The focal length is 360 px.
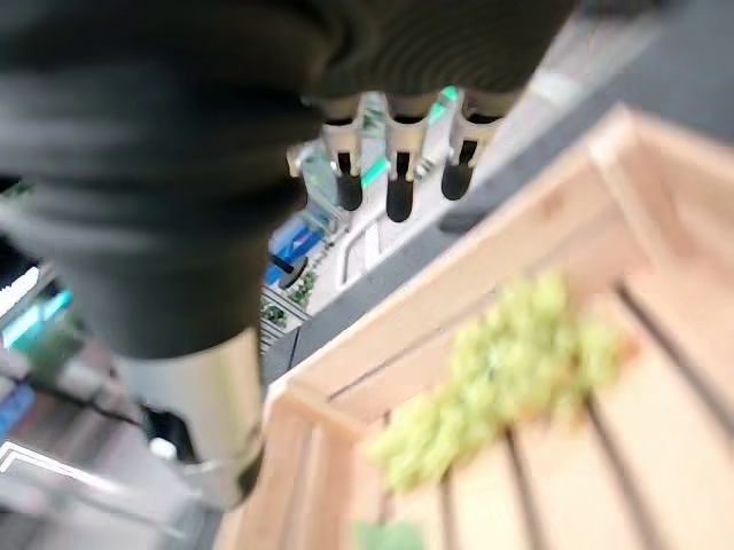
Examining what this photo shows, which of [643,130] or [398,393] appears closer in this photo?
[643,130]

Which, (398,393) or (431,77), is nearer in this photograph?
(431,77)

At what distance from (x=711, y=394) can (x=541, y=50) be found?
228mm

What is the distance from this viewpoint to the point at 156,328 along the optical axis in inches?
2.33

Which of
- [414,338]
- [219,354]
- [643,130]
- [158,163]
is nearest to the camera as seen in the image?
[158,163]

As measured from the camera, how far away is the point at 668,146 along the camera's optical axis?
0.689 ft

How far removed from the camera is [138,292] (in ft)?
0.18

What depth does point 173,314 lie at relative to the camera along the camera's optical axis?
0.06 m

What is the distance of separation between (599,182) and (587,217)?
2.4cm

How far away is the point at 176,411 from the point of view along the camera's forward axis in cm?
7.0

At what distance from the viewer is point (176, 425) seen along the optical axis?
71mm

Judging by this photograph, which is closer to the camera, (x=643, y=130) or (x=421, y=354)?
(x=643, y=130)

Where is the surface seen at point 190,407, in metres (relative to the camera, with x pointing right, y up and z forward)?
(-0.031, -0.022, 0.070)

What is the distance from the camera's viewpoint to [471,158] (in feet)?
0.48

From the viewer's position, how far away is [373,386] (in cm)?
36.6

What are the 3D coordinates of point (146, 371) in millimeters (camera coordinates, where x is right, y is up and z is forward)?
(-36, -14, 64)

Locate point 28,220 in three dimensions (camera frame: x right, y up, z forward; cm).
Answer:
(-4.4, 1.0, 4.9)

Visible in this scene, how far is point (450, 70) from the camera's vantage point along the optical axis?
0.07 meters

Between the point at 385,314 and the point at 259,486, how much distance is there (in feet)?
0.60

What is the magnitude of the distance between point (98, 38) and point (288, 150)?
0.086 ft

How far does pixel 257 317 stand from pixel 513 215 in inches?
9.43

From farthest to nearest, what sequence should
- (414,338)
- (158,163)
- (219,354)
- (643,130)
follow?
(414,338) → (643,130) → (219,354) → (158,163)

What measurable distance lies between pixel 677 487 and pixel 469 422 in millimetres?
121
